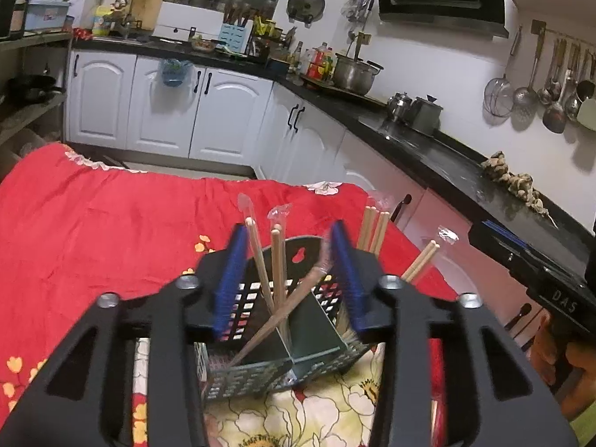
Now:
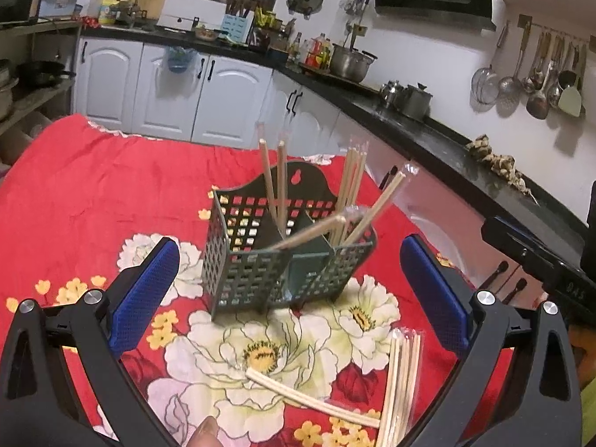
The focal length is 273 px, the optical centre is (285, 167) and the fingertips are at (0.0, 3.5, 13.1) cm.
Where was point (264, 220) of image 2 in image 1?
[258, 303]
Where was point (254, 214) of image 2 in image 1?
[245, 298]
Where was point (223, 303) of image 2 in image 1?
[212, 397]
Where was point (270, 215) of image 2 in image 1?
[265, 301]
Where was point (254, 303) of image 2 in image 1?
[250, 392]
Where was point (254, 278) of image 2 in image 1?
[246, 380]
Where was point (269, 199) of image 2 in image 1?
[262, 284]
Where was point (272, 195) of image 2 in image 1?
[266, 279]
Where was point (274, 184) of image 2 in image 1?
[269, 269]
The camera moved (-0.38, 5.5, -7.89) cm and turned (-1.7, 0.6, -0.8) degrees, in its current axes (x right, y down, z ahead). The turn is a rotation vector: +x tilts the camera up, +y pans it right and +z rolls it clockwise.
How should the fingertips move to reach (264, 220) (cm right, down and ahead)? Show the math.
Same point in image 1: (258, 303)
Lens distortion: too large to triangulate
Depth ≈ 29.4 cm
Right of the camera ≈ -2.3 cm
Down from the camera ≈ 5.9 cm
Offset = (right, down, depth) − fingertips = (-2.3, 5.9, 29.4) − (0.0, 3.5, 13.1) = (-2.3, 2.4, 16.3) cm
Between the fingers? no
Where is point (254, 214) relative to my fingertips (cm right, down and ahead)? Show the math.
Same point in image 1: (245, 298)
Lens distortion: too large to triangulate
Depth ≈ 29.5 cm
Right of the camera = (x − centre x) × depth ÷ focal length = (254 − 285) × 29.5 ÷ 273 = -3.3 cm
Down from the camera = (y − centre y) × depth ÷ focal length = (214 − 167) × 29.5 ÷ 273 = 5.1 cm
Offset = (right, down, depth) − fingertips = (-3.3, 5.1, 29.5) − (0.0, 3.5, 13.1) = (-3.3, 1.6, 16.4) cm
Between the fingers? no
